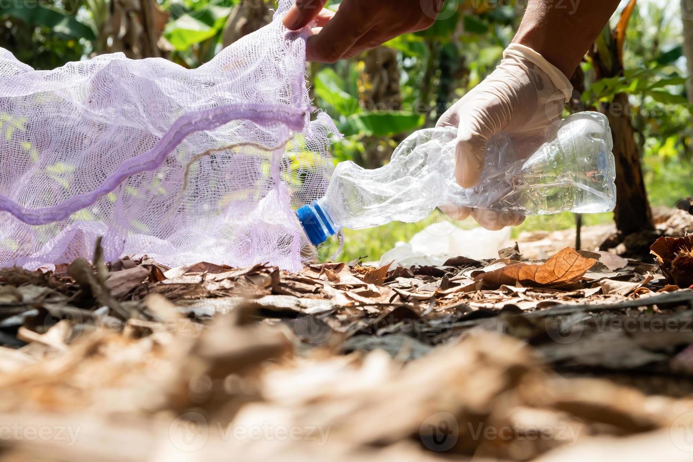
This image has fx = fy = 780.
From where the camera stands, is the clear plastic bottle near [498, 184] or the white plastic trash on ground near [447, 244] closer?

the clear plastic bottle

Relative to the camera, is the spot at [210, 370] farther off than the blue bottle cap near [315, 222]?

no

Please report the distance between the lens and the white latex glove near [508, 113].

about 52.1 cm

Estimate how far from the lens the spot at [180, 232] is.

about 51.0 cm

